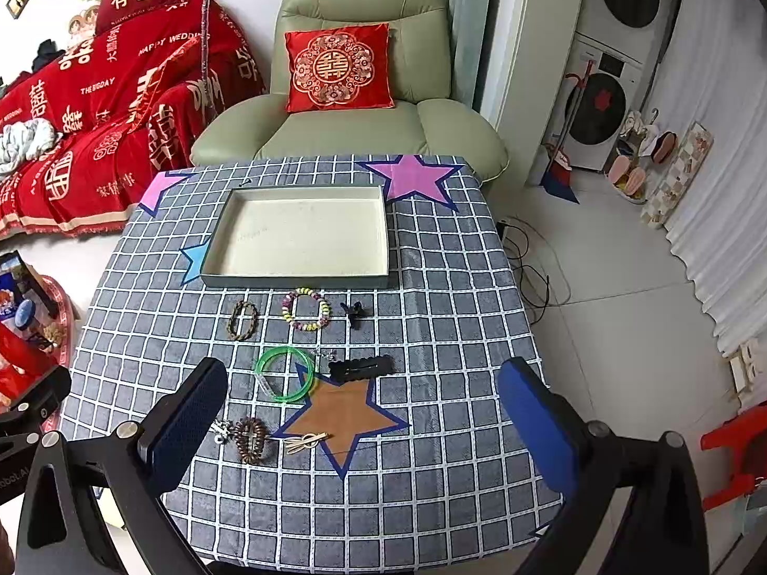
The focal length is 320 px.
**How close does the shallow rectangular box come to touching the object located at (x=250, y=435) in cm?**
19.3 centimetres

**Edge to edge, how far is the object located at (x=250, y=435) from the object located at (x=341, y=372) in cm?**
10.7 centimetres

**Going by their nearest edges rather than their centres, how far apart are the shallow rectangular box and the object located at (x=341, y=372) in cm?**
10.5 centimetres

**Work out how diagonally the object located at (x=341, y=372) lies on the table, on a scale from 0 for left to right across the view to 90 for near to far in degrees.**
12°

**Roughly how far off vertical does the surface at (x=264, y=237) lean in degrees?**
88°

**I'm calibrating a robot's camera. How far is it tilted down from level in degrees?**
56°

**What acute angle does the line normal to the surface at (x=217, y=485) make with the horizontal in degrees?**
90°

